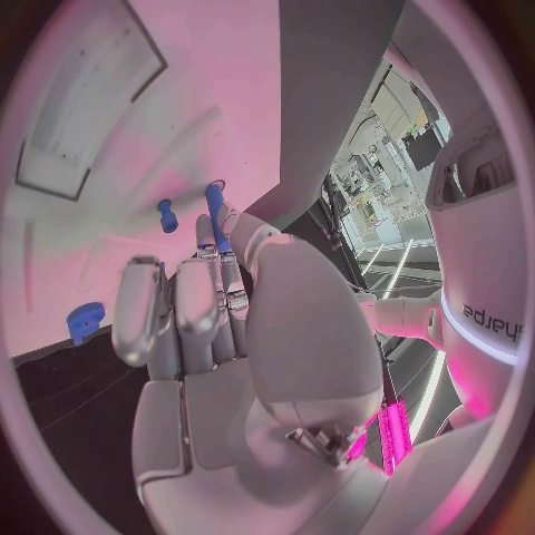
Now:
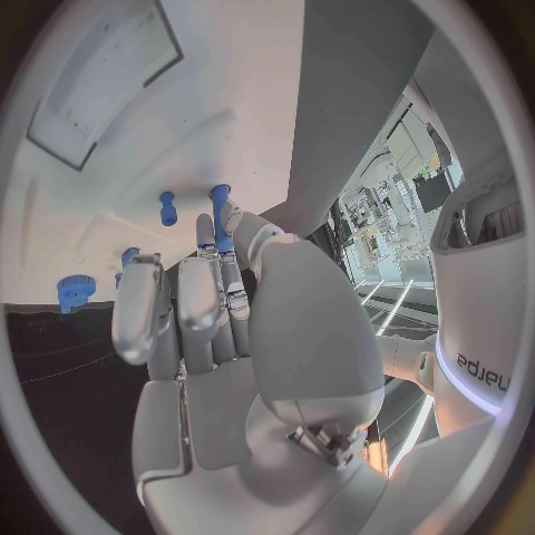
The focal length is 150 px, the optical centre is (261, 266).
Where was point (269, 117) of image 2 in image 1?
[254, 106]
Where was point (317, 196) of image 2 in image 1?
[308, 173]
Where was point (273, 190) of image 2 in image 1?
[266, 175]
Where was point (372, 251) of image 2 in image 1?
[369, 217]
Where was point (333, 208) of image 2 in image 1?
[326, 182]
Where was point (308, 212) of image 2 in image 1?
[301, 190]
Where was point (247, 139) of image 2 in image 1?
[236, 132]
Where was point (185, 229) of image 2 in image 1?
[186, 232]
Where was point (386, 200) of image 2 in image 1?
[377, 163]
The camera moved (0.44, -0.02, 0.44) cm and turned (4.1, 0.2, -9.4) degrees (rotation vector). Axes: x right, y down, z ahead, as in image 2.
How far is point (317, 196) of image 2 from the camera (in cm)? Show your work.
In image 1: (308, 173)
Lens distortion: too large to triangulate
Depth ≈ 28.9 cm
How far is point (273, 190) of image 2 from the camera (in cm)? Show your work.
In image 1: (266, 175)
Lens distortion: too large to triangulate
Depth ≈ 19.5 cm
